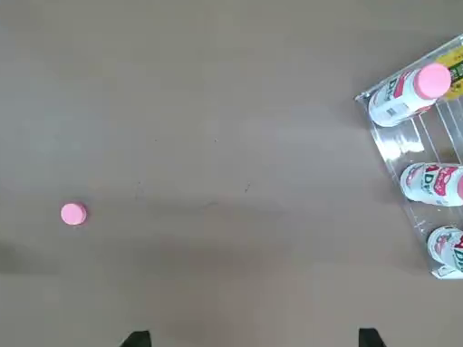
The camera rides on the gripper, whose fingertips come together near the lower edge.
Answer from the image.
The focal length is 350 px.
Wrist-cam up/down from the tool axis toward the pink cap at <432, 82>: Up.
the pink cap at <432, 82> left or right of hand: Right.
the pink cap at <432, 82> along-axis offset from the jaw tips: 10.5 in.
